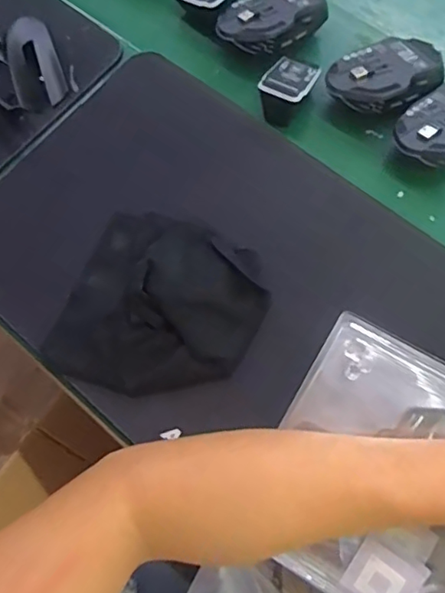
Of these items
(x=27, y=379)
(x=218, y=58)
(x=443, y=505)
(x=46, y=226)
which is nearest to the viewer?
(x=443, y=505)

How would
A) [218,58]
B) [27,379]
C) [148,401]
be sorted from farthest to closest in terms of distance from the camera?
[27,379] > [218,58] > [148,401]

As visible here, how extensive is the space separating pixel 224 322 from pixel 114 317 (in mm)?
96

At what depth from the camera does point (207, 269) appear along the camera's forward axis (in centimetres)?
47.8

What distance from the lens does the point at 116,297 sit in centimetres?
49.3

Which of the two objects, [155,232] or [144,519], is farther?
[155,232]

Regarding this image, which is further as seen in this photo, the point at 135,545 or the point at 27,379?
the point at 27,379

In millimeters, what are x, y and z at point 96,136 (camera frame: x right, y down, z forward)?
(-122, -156, 544)

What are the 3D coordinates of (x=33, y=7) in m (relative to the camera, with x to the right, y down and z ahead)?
(-0.225, -0.344, 0.662)

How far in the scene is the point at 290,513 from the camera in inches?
13.05

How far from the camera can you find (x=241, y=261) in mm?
488

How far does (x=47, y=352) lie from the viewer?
0.485 m

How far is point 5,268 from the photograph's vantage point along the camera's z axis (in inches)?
20.23

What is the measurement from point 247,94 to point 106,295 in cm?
28.0

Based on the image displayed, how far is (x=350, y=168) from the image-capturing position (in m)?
0.537

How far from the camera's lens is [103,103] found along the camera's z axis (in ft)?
1.838

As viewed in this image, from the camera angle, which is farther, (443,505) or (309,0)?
(309,0)

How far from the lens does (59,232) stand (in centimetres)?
52.2

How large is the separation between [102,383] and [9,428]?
49.2cm

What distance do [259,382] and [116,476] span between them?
0.149m

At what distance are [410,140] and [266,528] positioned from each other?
0.351m

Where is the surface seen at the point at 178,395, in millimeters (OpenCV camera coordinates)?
(-37, 82, 463)

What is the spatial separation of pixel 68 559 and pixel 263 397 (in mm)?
196
